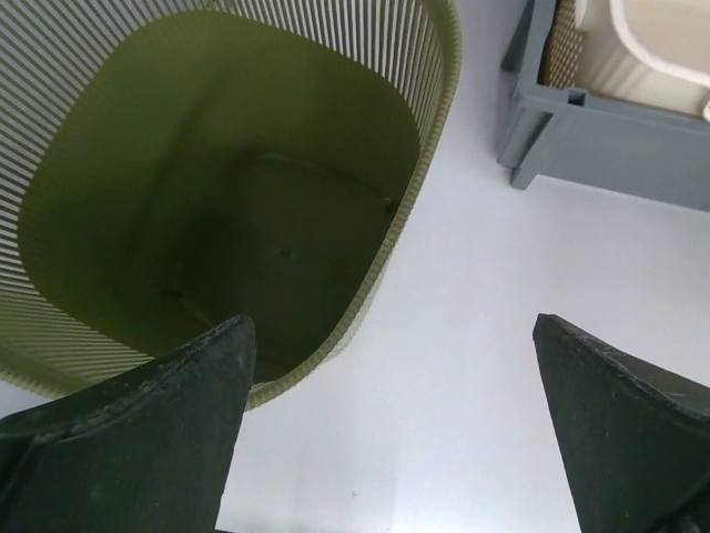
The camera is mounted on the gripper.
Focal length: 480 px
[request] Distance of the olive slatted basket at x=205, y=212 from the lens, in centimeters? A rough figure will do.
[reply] 49 cm
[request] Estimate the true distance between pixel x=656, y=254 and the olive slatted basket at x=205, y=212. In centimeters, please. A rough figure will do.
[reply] 47 cm
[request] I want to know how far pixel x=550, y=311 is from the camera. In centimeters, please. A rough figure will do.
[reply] 47 cm
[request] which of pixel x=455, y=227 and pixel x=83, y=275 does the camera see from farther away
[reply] Pixel x=455, y=227
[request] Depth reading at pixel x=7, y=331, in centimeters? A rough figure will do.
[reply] 23 cm
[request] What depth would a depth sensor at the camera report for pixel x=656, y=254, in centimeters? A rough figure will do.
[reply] 47 cm
